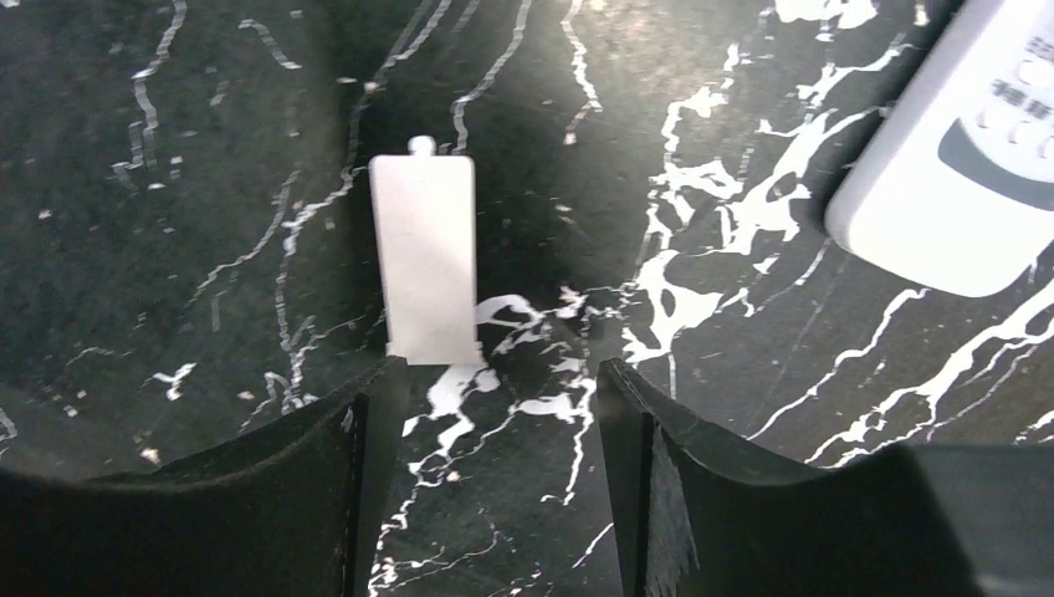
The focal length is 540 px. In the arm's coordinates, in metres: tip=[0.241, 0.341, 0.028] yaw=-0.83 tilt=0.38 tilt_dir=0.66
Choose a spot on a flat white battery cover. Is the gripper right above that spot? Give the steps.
Flat white battery cover: pixel (423, 255)
Where the gripper would land: (499, 343)
Gap right in the image ≈ -0.020 m
Gap up in the image ≈ 0.030 m
Image right, in the arm's axes = (cos(yaw), sin(yaw)) = (cos(-0.83), sin(-0.83)) = (0.675, -0.738)
Image up, in the arm's axes = (-sin(yaw), cos(yaw)) = (0.738, 0.675)
Move = gap right · image right + gap up · image up = -0.020 · (0.675, -0.738) + 0.030 · (0.738, 0.675) = (0.009, 0.035) m
Goal = tip + move = (0.241, 0.341) + (0.009, 0.035) = (0.250, 0.376) m
Distance to move = √(0.009² + 0.035²) = 0.036 m
Lined up (within 0.02 m)? 0.036 ≥ 0.02, so no
